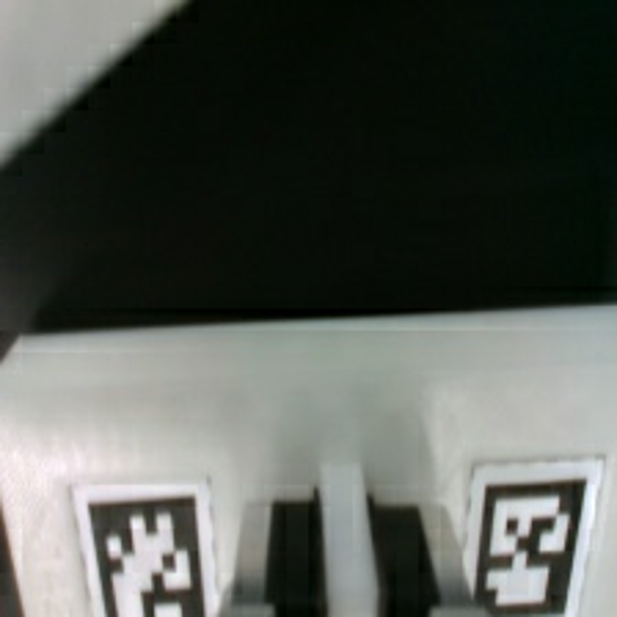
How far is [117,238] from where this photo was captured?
0.262 ft

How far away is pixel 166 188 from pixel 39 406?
28 mm

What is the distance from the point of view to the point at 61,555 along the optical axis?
72mm

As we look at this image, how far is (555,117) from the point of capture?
3.14 inches

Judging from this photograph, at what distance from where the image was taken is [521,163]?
0.267 feet

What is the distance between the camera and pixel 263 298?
3.33 inches

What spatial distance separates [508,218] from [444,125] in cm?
1.7

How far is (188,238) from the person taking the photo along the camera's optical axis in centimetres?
8.1

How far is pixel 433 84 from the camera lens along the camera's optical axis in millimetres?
77

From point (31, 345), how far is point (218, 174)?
0.033 m

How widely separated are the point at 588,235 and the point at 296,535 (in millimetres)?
65

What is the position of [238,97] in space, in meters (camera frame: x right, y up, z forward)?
(-0.013, 0.020, 0.075)

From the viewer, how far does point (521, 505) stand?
0.074 m

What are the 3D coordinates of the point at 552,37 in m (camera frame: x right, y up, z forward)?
(0.042, 0.026, 0.076)

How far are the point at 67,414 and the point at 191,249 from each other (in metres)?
0.026

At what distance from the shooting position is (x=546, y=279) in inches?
3.44

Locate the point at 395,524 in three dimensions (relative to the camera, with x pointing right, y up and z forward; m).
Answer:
(0.013, -0.020, 0.069)

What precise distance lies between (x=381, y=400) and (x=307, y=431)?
0.012 metres
